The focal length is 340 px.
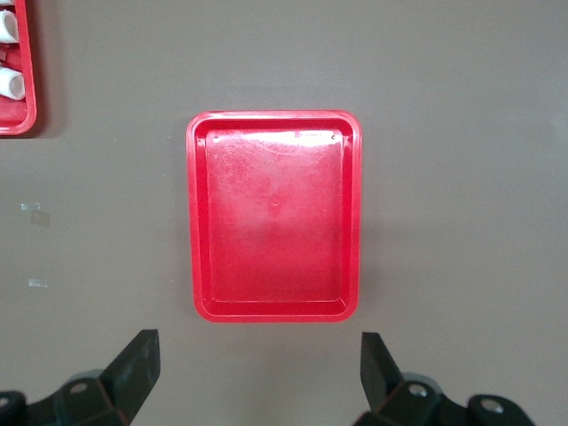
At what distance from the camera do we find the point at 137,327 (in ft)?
1.93

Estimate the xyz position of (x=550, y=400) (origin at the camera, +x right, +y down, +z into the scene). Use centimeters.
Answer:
(46.3, 32.6, 59.7)

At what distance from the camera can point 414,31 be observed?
519 millimetres

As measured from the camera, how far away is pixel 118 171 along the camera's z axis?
553 mm

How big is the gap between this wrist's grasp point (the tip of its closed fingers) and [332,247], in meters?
0.41

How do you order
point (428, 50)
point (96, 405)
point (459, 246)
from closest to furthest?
point (96, 405)
point (428, 50)
point (459, 246)

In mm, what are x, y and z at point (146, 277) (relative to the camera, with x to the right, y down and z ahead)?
(-235, 106, 577)

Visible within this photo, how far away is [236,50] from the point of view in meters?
0.53

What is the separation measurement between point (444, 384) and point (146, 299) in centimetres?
53.7

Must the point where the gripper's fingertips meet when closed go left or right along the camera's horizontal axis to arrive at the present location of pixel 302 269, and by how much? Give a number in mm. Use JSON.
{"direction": "right", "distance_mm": 37}

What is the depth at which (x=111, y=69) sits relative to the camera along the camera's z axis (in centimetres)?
53.2

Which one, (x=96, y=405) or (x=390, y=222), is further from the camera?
(x=390, y=222)

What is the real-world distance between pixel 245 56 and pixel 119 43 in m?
0.20

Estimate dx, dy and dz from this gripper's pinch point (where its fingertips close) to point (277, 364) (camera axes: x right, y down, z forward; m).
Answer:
(-0.005, 0.201, 0.431)

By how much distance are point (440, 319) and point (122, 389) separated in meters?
0.58

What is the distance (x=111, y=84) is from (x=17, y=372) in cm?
52.7

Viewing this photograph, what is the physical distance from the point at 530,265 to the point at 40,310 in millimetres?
834

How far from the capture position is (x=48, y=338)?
0.59m

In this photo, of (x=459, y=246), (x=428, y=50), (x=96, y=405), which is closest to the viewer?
(x=96, y=405)

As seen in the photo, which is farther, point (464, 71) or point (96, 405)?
point (464, 71)

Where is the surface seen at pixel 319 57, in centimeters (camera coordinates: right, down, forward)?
(5.0, -24.2, 52.5)

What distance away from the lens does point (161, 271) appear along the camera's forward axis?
575mm

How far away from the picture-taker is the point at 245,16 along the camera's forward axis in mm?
519

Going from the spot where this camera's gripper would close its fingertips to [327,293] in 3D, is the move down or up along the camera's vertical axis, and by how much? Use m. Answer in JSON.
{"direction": "down", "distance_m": 0.072}

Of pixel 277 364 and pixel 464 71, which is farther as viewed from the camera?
pixel 277 364

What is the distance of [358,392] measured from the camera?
60.0cm

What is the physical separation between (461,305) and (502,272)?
0.286ft
